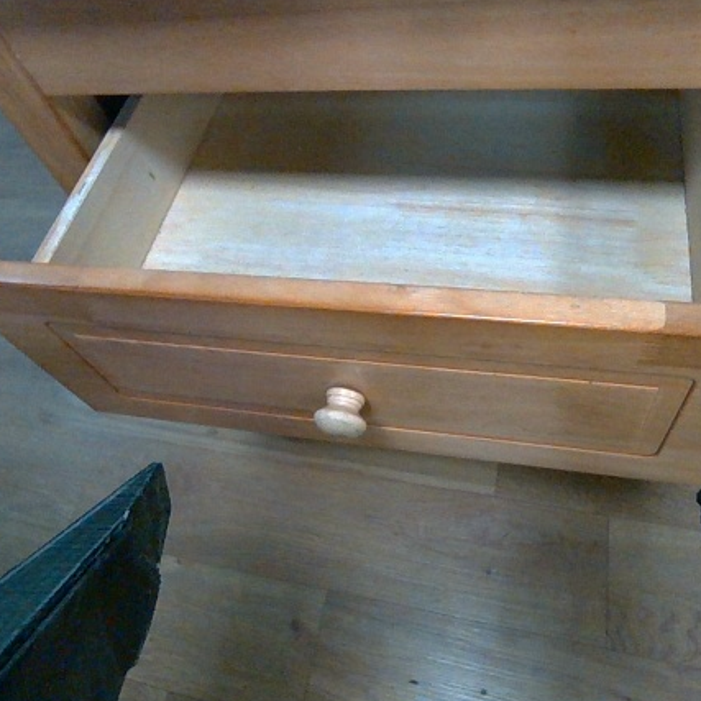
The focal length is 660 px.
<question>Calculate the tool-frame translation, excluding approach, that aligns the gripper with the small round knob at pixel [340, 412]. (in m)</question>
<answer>0.022m to the left; 0.110m down</answer>
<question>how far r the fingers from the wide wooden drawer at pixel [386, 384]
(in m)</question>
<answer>about 0.194m</answer>
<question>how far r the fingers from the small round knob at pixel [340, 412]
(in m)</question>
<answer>about 0.199m</answer>
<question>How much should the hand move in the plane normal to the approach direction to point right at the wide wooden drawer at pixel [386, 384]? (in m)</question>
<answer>0.001m to the left; 0.097m down</answer>
